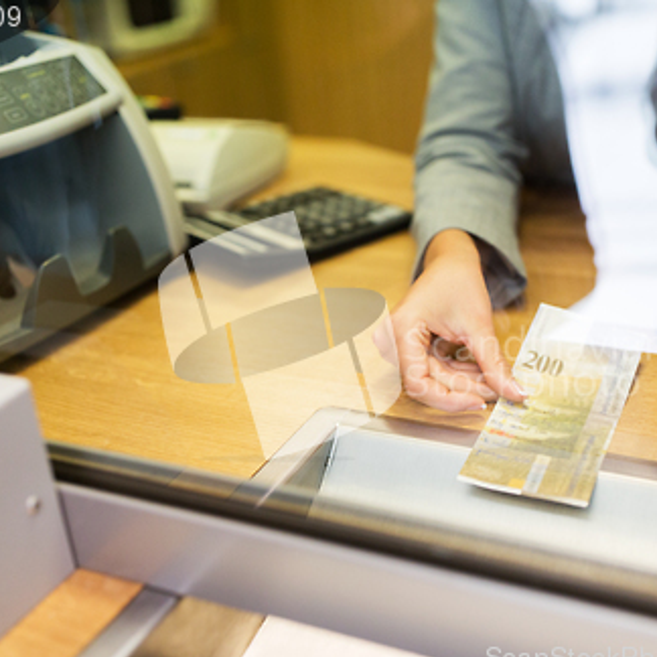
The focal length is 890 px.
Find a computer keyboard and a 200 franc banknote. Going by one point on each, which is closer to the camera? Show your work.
Computer keyboard: pixel (313, 222), depth ≈ 79.8 cm
200 franc banknote: pixel (554, 418), depth ≈ 55.4 cm
Comparison: 55.4 < 79.8
Closer to the camera: 200 franc banknote
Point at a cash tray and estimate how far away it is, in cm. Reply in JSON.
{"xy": [457, 509], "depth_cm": 50.5}
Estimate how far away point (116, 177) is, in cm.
80.2
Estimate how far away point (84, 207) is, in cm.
78.4
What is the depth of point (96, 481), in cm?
54.3
